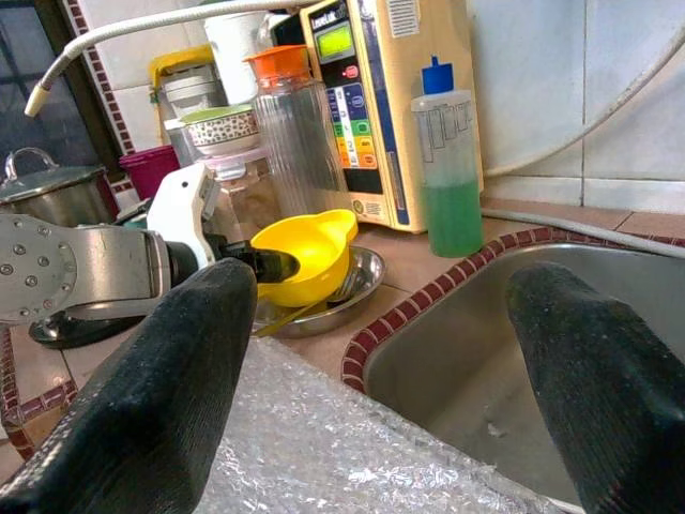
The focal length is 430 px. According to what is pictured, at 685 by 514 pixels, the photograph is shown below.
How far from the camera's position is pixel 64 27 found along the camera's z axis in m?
0.803

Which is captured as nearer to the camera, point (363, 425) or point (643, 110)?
point (363, 425)

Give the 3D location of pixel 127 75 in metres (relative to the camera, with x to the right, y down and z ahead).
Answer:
(-0.430, -0.351, 0.856)

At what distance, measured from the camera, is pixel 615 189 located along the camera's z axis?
0.487m

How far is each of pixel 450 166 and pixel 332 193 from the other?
0.567 feet

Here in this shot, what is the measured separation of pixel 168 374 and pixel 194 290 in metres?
0.021

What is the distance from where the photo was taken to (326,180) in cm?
54.8

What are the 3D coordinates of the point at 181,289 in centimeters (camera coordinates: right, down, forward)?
(-3.0, 0.7, 7.9)

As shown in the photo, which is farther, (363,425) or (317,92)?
(317,92)

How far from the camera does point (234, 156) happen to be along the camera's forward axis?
54.0 cm

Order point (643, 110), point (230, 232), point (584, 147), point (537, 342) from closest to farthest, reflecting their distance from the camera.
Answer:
point (537, 342) → point (643, 110) → point (584, 147) → point (230, 232)

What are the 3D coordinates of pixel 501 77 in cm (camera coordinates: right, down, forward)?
(20.0, -21.8, 53.7)

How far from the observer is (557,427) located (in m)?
0.080

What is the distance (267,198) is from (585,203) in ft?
1.301

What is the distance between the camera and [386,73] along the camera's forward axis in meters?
0.443

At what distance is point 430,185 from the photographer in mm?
448

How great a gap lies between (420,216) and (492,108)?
0.194m

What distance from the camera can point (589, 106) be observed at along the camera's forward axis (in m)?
0.477

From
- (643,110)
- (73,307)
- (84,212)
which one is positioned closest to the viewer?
(73,307)

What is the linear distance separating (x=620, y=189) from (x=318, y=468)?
45.6cm

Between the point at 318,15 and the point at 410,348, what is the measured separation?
0.380 metres

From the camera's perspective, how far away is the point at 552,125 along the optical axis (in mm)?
513

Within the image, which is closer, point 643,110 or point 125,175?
point 643,110
